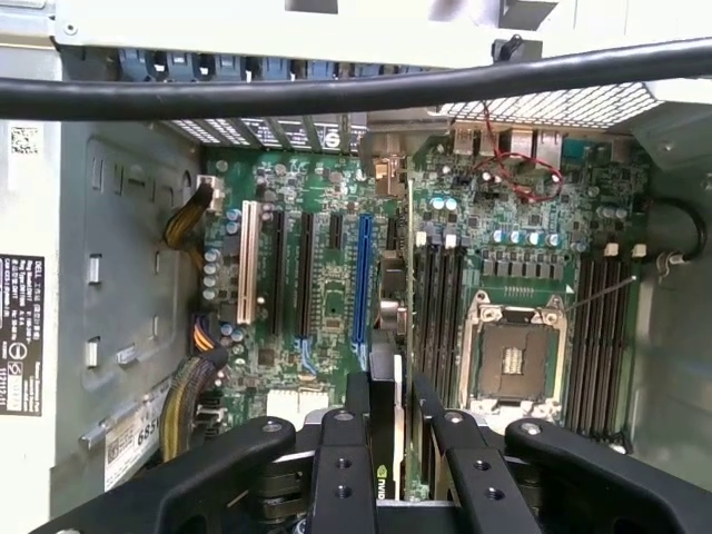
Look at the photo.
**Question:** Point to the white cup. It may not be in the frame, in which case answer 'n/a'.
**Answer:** n/a

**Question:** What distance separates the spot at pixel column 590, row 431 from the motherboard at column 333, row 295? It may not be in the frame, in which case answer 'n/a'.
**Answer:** That's roughly 0.217 m.

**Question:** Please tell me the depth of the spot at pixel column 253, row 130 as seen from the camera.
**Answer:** Around 0.263 m.

